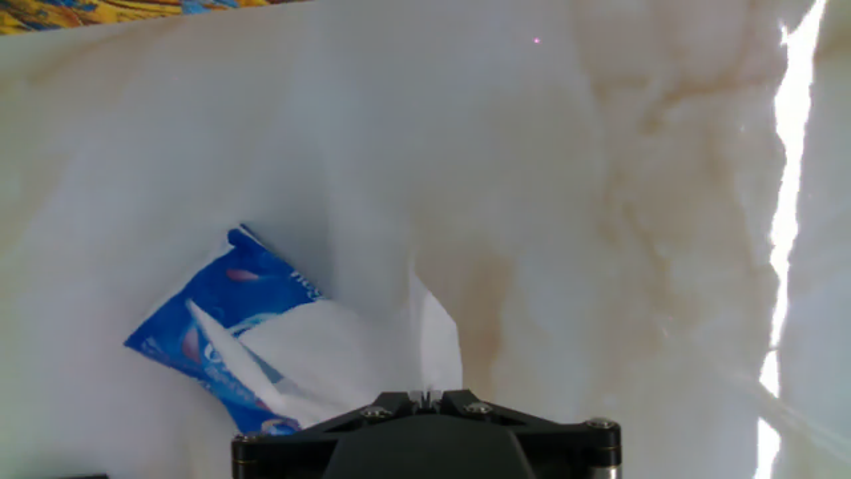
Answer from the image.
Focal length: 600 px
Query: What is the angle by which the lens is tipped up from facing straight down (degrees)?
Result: 14°
